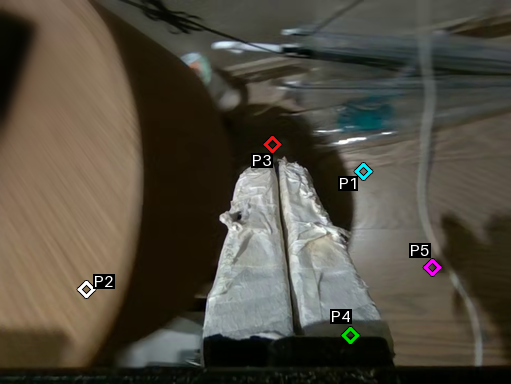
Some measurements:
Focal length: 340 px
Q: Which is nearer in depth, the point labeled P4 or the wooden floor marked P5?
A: the point labeled P4
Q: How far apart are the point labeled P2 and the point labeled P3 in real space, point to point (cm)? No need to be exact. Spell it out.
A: sixty-three centimetres
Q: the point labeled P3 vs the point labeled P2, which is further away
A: the point labeled P3
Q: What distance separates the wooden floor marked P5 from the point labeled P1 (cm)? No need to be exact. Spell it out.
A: twenty-four centimetres
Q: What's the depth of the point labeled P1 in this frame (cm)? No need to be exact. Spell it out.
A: seventy-five centimetres
